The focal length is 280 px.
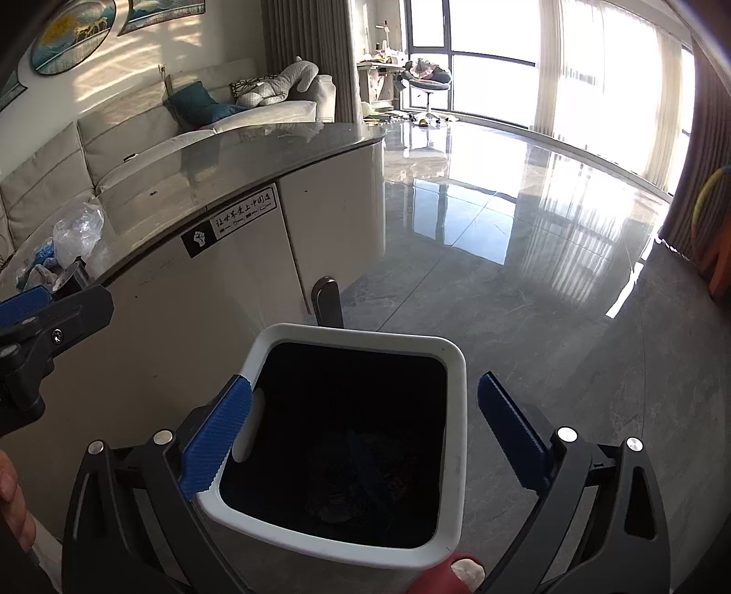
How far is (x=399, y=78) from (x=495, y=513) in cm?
368.3

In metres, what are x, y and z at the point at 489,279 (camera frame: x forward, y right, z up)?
(0.755, 0.359, 0.063)

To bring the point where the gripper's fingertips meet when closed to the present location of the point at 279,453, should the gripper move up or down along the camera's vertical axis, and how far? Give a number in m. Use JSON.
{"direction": "down", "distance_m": 0.161}

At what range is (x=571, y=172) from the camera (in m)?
1.640

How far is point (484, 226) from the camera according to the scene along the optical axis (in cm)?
97.4

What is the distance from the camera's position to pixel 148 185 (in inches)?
15.06

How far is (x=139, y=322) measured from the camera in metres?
0.222

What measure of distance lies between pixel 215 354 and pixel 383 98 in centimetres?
373.6

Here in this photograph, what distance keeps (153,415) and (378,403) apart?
0.301 m

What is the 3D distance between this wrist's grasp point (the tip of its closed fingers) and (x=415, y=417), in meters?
0.241

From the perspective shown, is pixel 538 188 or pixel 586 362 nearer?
pixel 586 362

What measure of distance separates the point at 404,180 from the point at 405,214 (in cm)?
39.7

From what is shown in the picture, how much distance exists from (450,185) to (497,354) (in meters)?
0.993

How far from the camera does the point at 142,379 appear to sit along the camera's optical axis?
24.3 cm

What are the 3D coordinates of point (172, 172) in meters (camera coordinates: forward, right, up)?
(0.408, -0.372, 0.248)

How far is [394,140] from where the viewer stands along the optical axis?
202.3 centimetres

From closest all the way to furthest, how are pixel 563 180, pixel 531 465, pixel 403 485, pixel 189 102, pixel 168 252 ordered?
pixel 531 465 < pixel 168 252 < pixel 403 485 < pixel 189 102 < pixel 563 180

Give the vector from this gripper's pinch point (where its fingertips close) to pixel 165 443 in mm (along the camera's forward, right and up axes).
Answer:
(-72, -58, -4)

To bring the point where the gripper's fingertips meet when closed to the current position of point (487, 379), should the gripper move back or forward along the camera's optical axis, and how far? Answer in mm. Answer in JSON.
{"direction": "back", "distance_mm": 34}

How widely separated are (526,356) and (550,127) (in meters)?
3.191

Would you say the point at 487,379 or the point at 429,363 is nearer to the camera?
the point at 487,379

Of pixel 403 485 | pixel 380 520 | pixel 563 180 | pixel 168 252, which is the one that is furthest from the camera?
pixel 563 180

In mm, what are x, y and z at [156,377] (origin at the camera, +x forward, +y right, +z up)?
(260, -250, -91)

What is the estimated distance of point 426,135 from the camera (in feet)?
7.109

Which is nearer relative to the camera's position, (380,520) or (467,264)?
(380,520)

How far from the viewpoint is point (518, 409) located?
2.99 inches

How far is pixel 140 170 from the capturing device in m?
0.556
